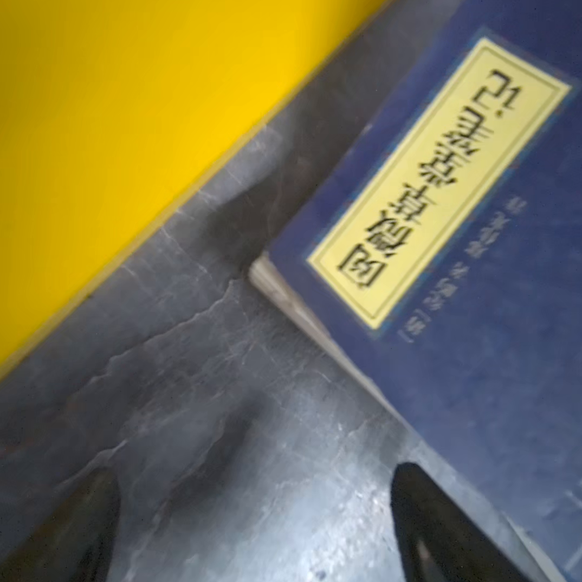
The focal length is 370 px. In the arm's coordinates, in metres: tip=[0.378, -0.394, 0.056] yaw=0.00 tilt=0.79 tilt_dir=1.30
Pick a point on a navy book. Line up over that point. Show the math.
Navy book: at (518, 259)
Spot straight below the gripper: (218, 467)
Offset right in the image ≈ 0.067 m
Offset up in the image ≈ 0.054 m
Image right, in the arm's axes = (cos(yaw), sin(yaw)) = (cos(0.00), sin(0.00)) = (1.000, 0.000)
Image up, in the arm's axes = (-sin(yaw), cos(yaw)) = (0.000, 1.000)
Move = offset right × image right + offset up × image up = 0.067 × (1.000, 0.000) + 0.054 × (0.000, 1.000) = (0.067, 0.054) m
New position = tip + move = (0.378, -0.394) + (0.067, 0.054) = (0.445, -0.340) m
Distance to move = √(0.067² + 0.054²) = 0.086 m
Lined up to begin with (within 0.02 m)? 0.086 ≥ 0.02, so no
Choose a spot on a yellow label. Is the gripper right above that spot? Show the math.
Yellow label: at (500, 97)
Spot straight below the gripper: (218, 467)
Offset right in the image ≈ 0.065 m
Offset up in the image ≈ 0.097 m
Image right, in the arm's axes = (cos(yaw), sin(yaw)) = (cos(0.00), sin(0.00)) = (1.000, 0.000)
Image up, in the arm's axes = (-sin(yaw), cos(yaw)) = (0.000, 1.000)
Move = offset right × image right + offset up × image up = 0.065 × (1.000, 0.000) + 0.097 × (0.000, 1.000) = (0.065, 0.097) m
New position = tip + move = (0.378, -0.394) + (0.065, 0.097) = (0.443, -0.297) m
Distance to move = √(0.065² + 0.097²) = 0.117 m
Lined up (within 0.02 m)? 0.117 ≥ 0.02, so no
